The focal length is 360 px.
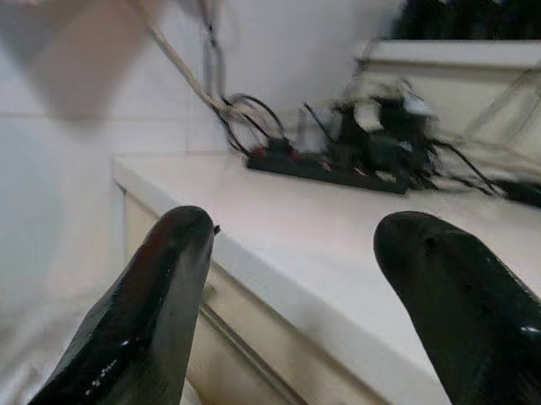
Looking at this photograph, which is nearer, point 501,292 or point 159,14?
point 501,292

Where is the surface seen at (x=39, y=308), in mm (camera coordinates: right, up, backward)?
(-335, -154, -511)

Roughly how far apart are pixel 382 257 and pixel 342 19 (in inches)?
29.79

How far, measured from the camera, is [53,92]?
44.0cm

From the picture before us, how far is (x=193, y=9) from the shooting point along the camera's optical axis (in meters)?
0.517

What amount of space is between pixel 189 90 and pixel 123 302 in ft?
1.776

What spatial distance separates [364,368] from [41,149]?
1.494 ft

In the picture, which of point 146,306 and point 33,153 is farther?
point 33,153

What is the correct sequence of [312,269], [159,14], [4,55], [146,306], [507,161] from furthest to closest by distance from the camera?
[507,161]
[159,14]
[4,55]
[312,269]
[146,306]

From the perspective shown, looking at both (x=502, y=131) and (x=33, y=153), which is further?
(x=502, y=131)

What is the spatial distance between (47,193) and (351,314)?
17.14 inches

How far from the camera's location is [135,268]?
0.069 metres

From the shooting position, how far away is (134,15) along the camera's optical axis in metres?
0.471

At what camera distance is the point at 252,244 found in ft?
0.985

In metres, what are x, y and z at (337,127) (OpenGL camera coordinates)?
(0.130, 0.146, -0.697)

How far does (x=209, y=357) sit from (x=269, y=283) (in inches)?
6.65

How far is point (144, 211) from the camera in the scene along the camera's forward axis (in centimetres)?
47.1

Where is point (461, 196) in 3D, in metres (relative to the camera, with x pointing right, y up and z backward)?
(0.291, 0.009, -0.543)

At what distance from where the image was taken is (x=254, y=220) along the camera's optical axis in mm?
349

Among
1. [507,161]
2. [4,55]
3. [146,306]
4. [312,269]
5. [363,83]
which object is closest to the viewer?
[146,306]

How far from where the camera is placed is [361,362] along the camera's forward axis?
0.690 ft

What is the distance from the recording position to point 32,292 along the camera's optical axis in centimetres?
49.8

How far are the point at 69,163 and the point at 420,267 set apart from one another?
50.5cm
